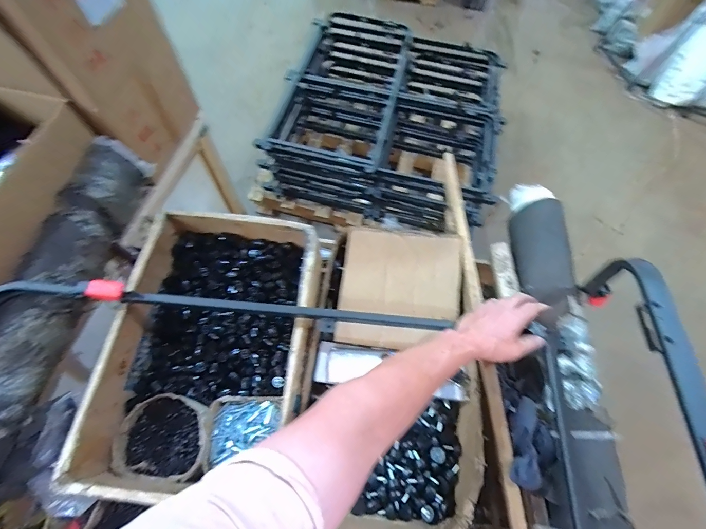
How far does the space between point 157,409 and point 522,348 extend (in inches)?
27.51

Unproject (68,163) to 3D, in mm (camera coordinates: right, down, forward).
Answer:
(-675, -240, 752)

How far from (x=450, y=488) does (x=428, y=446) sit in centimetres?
7.6

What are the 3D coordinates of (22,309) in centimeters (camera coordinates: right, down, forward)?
(-60.0, 8.3, 57.7)

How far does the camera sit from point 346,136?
183.8cm

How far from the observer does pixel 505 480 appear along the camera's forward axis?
1.726 ft

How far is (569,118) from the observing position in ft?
7.08

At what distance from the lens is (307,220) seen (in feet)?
5.43

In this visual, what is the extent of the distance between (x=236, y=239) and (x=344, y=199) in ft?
3.00

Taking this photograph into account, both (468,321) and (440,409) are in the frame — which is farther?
(440,409)

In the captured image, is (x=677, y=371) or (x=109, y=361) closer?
(x=677, y=371)

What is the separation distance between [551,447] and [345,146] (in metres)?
1.72

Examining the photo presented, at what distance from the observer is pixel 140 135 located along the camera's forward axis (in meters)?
0.91

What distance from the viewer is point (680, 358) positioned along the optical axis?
427 millimetres

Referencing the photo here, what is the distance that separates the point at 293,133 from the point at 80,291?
1.53 metres

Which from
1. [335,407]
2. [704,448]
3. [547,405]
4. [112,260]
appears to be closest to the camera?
[335,407]

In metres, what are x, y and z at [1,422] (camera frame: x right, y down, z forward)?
(-0.599, 0.269, 0.541)

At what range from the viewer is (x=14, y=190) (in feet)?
2.35

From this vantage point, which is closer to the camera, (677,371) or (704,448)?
(704,448)

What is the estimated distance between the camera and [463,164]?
1.74 m

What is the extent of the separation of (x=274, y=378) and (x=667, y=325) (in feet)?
2.18

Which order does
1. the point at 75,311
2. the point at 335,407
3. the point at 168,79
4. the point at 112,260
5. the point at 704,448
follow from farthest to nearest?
1. the point at 168,79
2. the point at 112,260
3. the point at 75,311
4. the point at 704,448
5. the point at 335,407

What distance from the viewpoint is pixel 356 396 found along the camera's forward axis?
351mm
